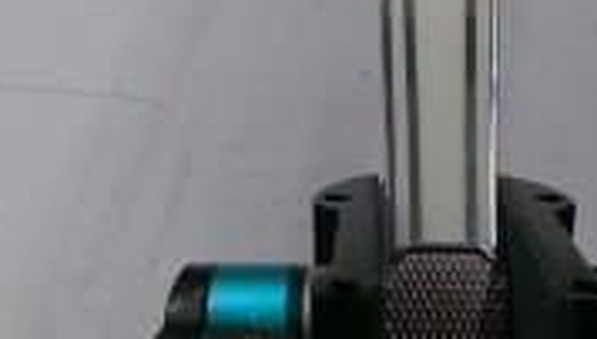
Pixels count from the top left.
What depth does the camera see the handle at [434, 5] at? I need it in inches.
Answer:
3.8 inches
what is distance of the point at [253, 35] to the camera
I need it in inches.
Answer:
12.4 inches
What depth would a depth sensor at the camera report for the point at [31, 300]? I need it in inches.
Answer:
10.6 inches
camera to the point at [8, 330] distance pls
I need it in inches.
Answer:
10.4 inches
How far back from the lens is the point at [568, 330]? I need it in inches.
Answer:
2.9 inches
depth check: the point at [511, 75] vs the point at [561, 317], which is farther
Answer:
the point at [511, 75]
